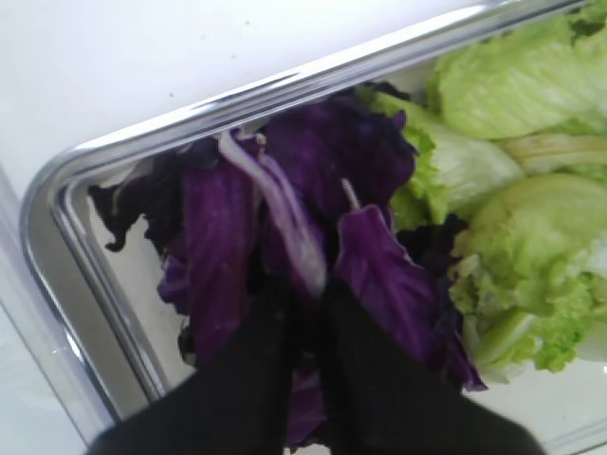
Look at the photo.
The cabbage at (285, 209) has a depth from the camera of 5 inches.
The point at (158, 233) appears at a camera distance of 5 inches.
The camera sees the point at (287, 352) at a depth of 4 inches.
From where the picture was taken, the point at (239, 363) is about 3 inches away.
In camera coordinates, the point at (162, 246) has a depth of 6 inches.
